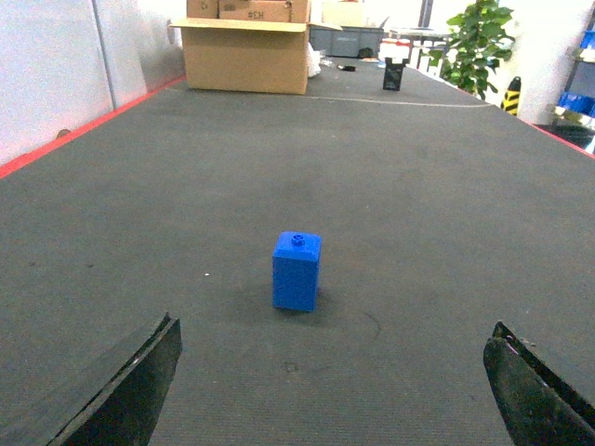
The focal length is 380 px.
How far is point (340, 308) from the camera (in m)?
0.408
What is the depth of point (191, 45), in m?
1.352
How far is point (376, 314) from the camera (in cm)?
40.2
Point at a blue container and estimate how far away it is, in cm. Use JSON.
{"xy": [296, 255], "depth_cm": 36.9}
